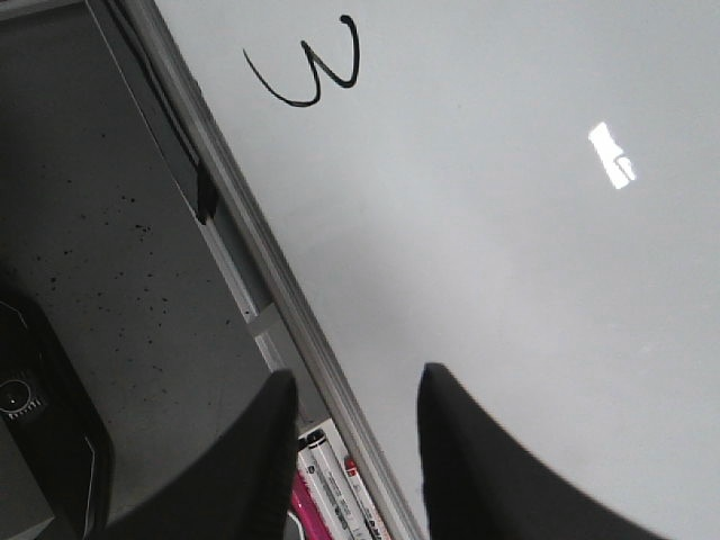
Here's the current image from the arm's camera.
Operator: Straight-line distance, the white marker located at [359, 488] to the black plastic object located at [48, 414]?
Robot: 64.3 cm
